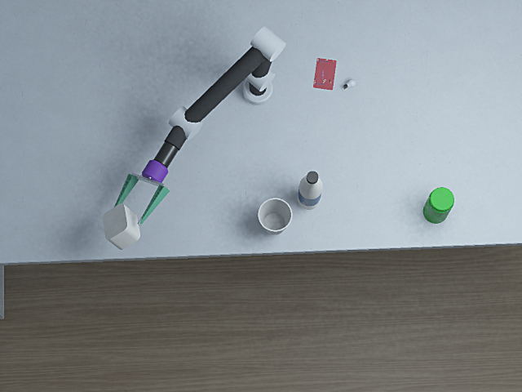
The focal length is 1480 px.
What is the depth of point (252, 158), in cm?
395.0
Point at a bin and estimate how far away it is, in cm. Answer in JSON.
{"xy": [121, 226], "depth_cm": 374.6}
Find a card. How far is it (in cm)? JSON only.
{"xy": [325, 73], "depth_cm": 400.9}
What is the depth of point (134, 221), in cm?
378.7
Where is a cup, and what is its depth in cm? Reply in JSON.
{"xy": [275, 216], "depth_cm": 390.8}
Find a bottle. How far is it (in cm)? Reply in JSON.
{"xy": [310, 191], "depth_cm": 376.2}
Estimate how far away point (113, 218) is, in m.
3.78
